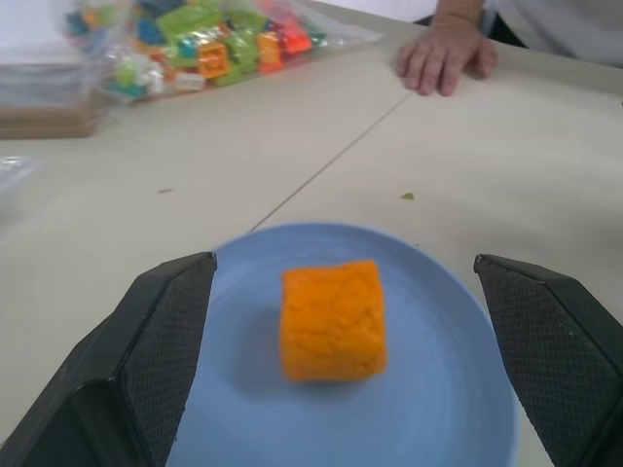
Find the distance between the point at (x=144, y=118) and the camera.
43.4cm
Find the distance between the point at (x=568, y=449) and the camera.
6.6cm
Find the distance between the point at (x=326, y=24) and the camera.
59.2cm
Find the distance between the point at (x=578, y=365) and the camera.
6.4cm
Find the distance between the point at (x=371, y=331) and the camera.
18.0cm
